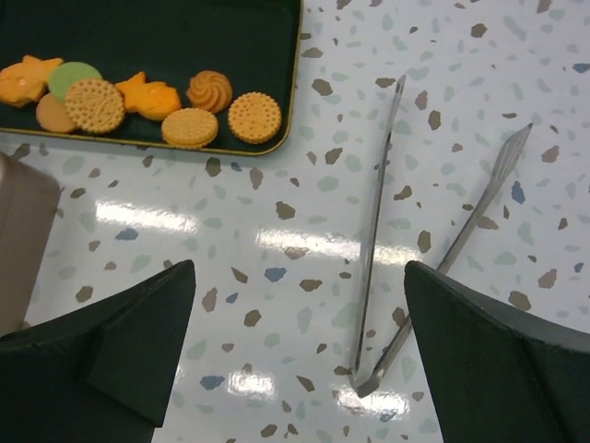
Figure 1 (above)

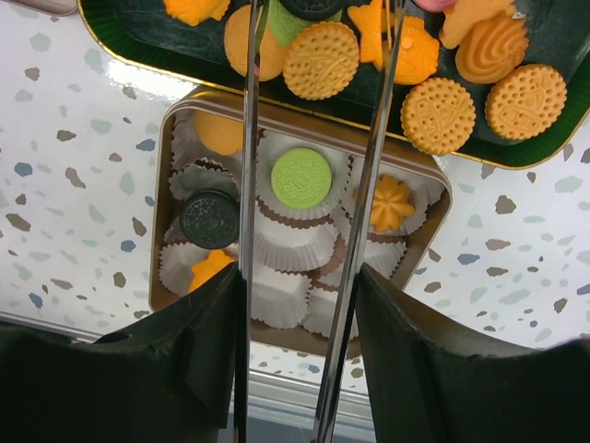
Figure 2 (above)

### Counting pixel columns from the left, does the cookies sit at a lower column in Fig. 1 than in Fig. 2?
yes

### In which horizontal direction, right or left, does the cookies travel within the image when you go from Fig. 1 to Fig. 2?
right

